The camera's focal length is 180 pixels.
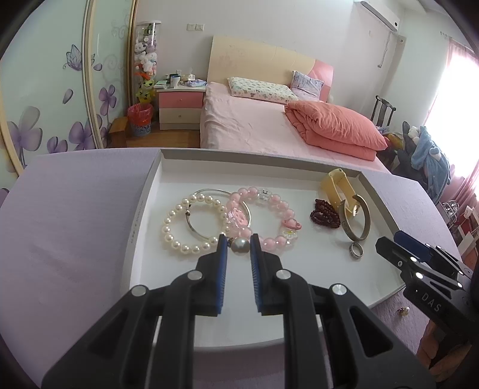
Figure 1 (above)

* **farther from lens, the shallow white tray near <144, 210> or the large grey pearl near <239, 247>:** The shallow white tray
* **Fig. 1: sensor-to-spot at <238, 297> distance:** 14.0 cm
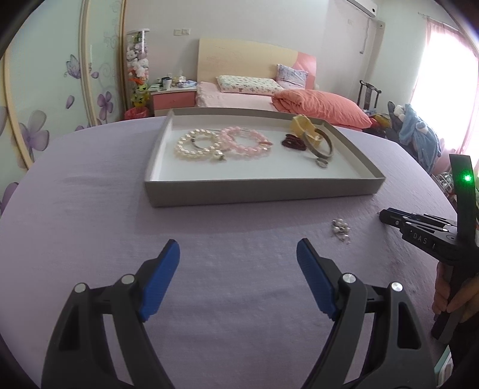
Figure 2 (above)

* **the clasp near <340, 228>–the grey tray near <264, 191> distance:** 9.8 cm
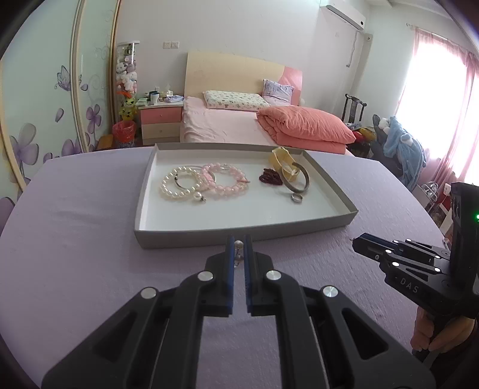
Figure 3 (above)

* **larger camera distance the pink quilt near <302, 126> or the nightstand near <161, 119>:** The nightstand
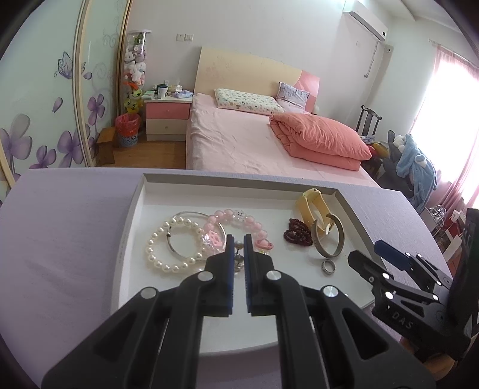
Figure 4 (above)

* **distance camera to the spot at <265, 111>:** 159.4 cm
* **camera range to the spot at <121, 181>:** 24.3 cm
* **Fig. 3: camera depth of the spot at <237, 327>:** 14.5 cm
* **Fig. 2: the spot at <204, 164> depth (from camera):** 23.3 cm
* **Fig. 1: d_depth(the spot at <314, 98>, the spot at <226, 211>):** 154.1 cm
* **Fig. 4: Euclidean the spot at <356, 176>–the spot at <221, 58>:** 169.0 cm
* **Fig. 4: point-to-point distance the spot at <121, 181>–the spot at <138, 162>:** 137.3 cm
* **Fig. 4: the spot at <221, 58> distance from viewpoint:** 151.1 cm
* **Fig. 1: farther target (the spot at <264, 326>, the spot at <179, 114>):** The spot at <179, 114>
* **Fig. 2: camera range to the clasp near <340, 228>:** 18.0 cm
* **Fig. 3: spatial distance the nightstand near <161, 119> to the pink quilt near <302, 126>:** 136.1 cm
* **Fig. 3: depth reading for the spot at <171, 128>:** 174.4 cm
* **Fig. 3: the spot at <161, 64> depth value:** 150.6 cm
